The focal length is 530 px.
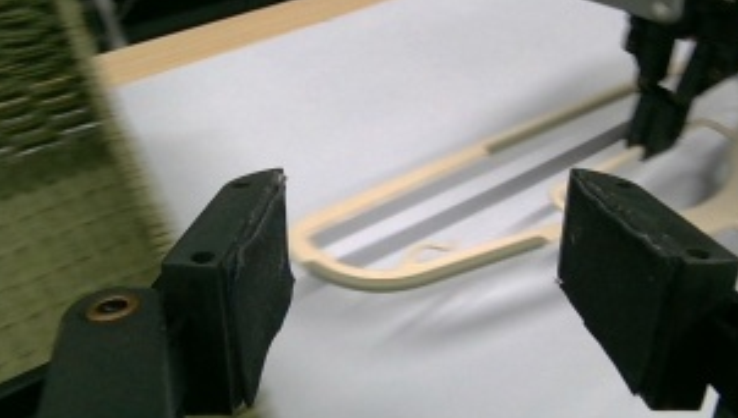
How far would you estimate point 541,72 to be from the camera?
44.2 centimetres

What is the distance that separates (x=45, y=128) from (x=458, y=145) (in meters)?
0.28

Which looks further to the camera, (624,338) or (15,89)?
(15,89)

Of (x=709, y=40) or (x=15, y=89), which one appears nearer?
(x=709, y=40)

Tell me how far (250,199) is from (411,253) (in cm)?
22.1

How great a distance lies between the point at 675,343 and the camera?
0.07 metres

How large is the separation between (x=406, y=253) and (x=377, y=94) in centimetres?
16.4

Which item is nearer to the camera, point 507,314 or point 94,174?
point 507,314

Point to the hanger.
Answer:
(511, 204)

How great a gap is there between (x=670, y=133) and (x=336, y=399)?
246mm

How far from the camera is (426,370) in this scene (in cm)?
25.6

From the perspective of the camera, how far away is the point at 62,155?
0.37m

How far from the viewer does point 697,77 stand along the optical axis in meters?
0.28

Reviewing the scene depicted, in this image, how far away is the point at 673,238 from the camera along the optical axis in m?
0.08

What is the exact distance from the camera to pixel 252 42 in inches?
20.70

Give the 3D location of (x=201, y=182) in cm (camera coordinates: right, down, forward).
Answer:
(-10.9, -1.7, 35.2)

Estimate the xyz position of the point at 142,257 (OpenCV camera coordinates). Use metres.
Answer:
(-0.127, 0.028, 0.304)

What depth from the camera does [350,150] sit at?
0.37 m
